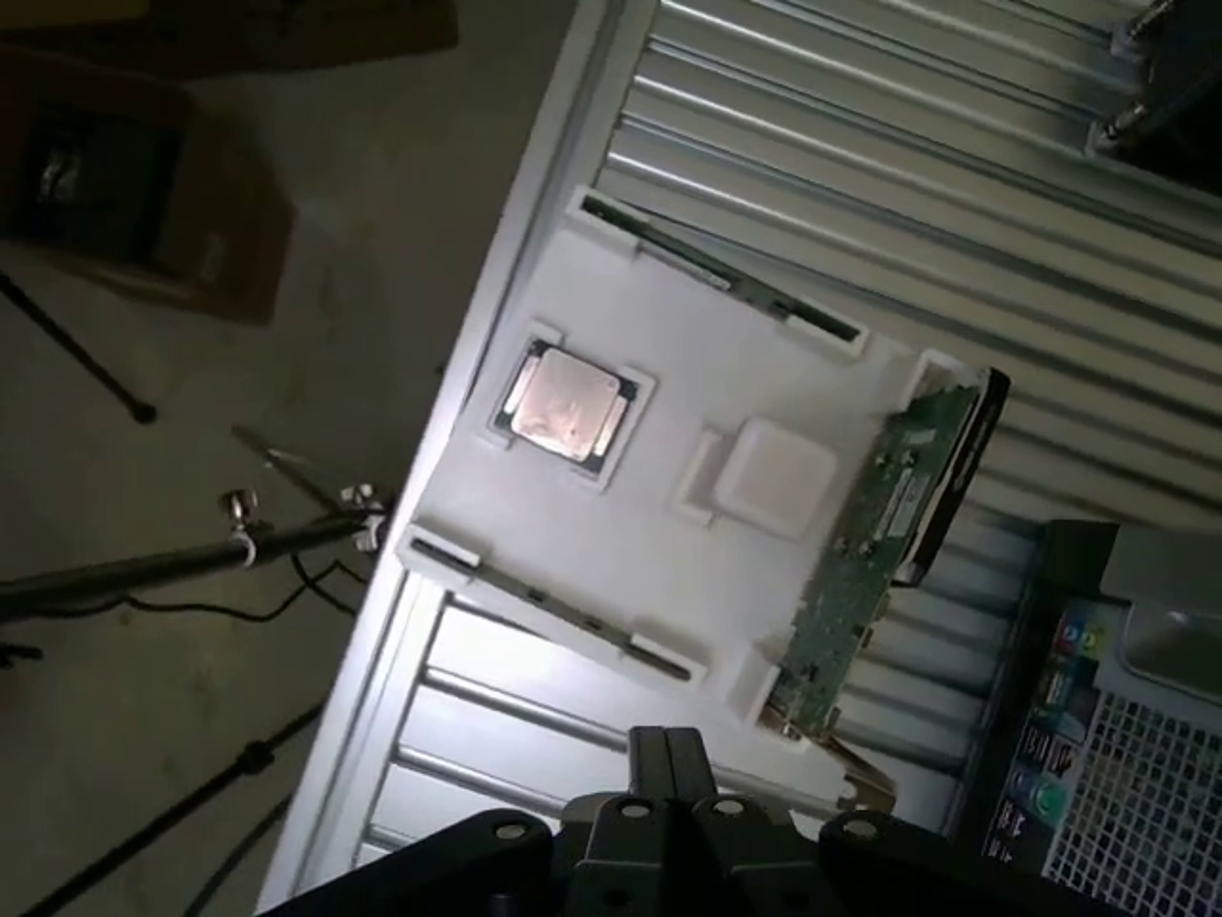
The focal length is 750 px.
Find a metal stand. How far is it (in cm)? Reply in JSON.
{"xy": [142, 411], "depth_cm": 119.8}
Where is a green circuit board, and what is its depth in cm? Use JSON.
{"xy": [913, 447], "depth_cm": 30.3}
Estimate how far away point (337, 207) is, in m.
1.217
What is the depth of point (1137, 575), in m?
0.282
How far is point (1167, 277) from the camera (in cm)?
36.3
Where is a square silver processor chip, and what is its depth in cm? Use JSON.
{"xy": [566, 405], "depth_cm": 33.5}
